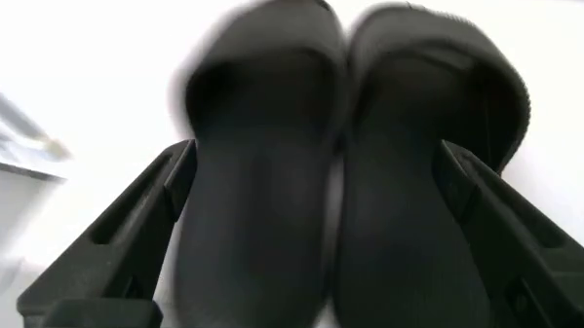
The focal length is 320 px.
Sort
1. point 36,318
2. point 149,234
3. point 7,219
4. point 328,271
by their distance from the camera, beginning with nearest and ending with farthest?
point 36,318 < point 149,234 < point 328,271 < point 7,219

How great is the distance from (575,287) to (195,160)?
0.376 feet

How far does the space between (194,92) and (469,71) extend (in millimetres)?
143

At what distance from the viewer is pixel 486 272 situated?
0.297ft

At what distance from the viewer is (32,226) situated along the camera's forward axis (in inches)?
41.49

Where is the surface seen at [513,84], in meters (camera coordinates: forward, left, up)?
(0.144, -0.102, 0.037)

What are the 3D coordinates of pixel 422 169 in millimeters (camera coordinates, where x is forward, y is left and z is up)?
(163, -67, -3)

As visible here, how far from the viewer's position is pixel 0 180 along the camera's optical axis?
1133mm

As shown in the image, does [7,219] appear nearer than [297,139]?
No

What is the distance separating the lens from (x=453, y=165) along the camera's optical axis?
0.354ft

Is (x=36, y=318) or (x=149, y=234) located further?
(x=149, y=234)

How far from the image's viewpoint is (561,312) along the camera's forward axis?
65mm

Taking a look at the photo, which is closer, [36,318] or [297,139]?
[36,318]

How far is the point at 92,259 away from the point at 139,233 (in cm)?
1.2

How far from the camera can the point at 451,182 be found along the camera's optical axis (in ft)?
0.359

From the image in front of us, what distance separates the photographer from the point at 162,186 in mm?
96

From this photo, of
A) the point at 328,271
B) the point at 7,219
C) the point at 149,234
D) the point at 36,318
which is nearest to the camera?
the point at 36,318

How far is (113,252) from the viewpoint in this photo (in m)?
0.074

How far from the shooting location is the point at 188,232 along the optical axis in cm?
15.2

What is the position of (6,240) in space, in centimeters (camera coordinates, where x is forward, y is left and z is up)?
(103.6, 94.3, -25.5)

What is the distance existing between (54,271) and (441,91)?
17.6cm
